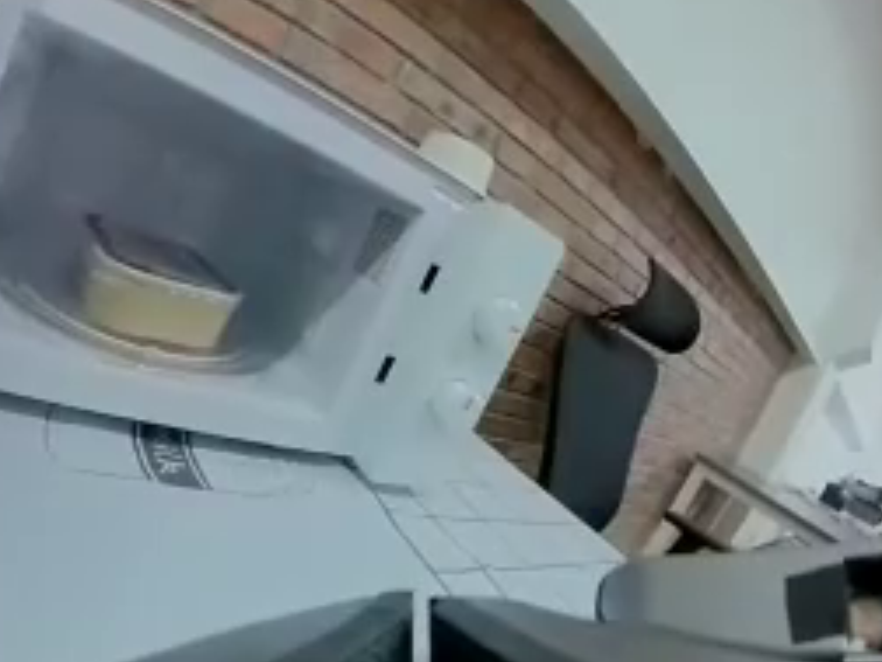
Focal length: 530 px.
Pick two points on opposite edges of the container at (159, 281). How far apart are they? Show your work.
Actual size ≈ 11.1 cm
Opposite edges: (84, 268), (229, 321)
Size in pixels = √((229 − 84)² + (321 − 268)²) = 154 px
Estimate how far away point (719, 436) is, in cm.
216.4
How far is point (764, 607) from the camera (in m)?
0.106
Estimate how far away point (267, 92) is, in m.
0.291
